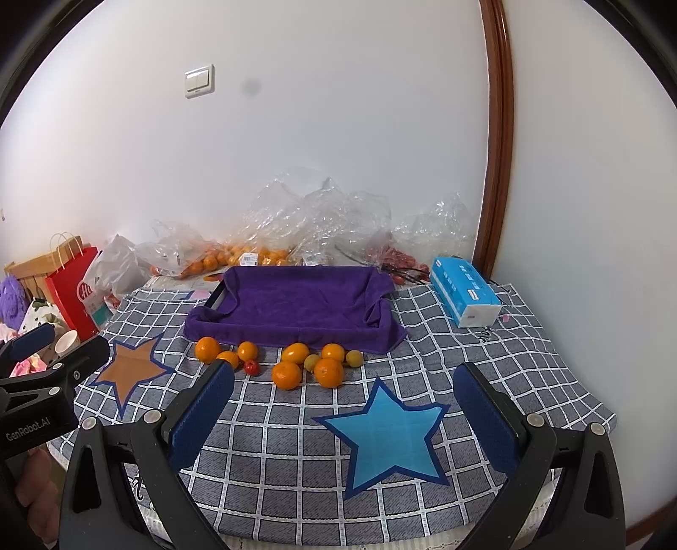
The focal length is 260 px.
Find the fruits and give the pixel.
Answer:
(282, 367)

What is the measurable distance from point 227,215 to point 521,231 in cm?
78.1

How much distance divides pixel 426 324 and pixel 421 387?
0.140 meters

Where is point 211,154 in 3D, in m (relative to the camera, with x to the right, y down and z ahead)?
(-0.348, -0.352, 0.559)

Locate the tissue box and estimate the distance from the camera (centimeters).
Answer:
[463,290], 42.7 centimeters

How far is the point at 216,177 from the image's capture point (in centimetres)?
59.3

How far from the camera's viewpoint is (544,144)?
0.387 meters

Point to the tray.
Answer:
(296, 305)

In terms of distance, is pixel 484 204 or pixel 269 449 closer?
pixel 269 449

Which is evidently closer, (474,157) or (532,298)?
(532,298)

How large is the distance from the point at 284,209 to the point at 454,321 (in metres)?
0.453

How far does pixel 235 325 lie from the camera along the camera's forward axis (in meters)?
0.388

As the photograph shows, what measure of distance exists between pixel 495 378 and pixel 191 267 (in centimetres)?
69.5

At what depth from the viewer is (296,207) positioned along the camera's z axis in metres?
0.604

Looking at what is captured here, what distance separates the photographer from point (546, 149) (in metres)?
0.385

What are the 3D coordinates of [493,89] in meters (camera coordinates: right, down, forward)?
(0.398, -0.529, 0.453)

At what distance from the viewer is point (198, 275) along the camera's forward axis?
596 millimetres

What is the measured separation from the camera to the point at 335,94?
0.502m

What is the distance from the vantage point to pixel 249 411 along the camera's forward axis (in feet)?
0.958
